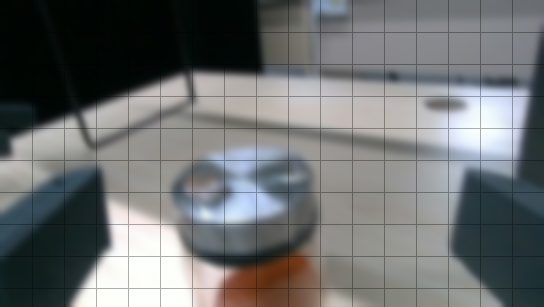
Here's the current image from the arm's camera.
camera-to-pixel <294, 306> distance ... 14.6 cm
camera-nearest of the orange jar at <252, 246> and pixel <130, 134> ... the orange jar at <252, 246>
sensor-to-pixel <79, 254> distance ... 7.7 cm
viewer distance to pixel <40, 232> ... 6.4 cm
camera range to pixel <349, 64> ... 192.9 cm
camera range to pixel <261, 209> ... 12.7 cm
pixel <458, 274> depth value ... 22.4 cm
